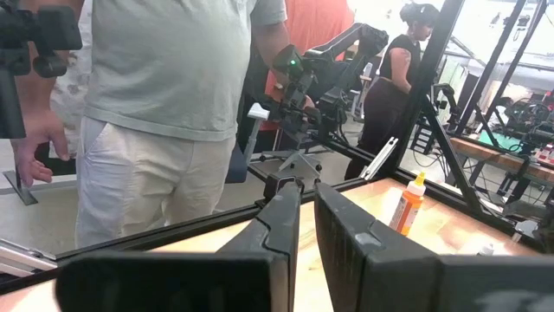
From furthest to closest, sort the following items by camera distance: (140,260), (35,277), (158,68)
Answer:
(158,68) → (35,277) → (140,260)

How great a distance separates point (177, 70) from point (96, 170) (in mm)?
220

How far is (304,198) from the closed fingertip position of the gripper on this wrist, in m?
0.456

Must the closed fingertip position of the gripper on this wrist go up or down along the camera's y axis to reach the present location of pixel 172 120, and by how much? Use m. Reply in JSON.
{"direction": "up", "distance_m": 0.083}

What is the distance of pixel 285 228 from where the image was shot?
0.227ft

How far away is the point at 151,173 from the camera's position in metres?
0.514

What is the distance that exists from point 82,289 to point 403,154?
0.886m

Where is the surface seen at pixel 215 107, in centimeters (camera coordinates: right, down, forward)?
(-12.2, -9.6, 54.1)

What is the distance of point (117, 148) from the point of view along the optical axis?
0.472 m

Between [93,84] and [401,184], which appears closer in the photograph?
[93,84]

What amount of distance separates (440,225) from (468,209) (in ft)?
0.540

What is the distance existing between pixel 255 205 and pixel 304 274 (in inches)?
5.89

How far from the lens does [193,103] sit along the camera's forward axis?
51.0 cm

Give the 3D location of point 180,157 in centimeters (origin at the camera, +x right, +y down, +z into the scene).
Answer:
(-19.0, 0.0, 54.5)

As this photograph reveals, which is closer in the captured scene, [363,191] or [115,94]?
[115,94]

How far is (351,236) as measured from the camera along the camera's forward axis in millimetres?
69

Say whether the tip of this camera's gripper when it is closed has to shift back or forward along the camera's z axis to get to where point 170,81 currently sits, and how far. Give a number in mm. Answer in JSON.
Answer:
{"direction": "forward", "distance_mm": 360}

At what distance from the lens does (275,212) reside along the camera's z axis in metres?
0.078

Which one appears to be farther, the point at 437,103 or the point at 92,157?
the point at 437,103

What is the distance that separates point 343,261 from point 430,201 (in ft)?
2.513

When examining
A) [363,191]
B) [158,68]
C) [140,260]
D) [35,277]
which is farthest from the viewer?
[363,191]

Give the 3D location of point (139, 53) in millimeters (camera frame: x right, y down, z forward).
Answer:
(-216, -161, 434)

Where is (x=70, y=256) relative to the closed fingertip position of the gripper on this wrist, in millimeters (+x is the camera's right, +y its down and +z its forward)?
(-227, 85, 180)

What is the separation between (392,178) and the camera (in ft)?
2.772

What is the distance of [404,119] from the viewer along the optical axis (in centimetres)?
79.6

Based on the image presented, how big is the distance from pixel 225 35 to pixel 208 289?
52.2 cm

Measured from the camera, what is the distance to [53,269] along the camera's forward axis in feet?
0.876
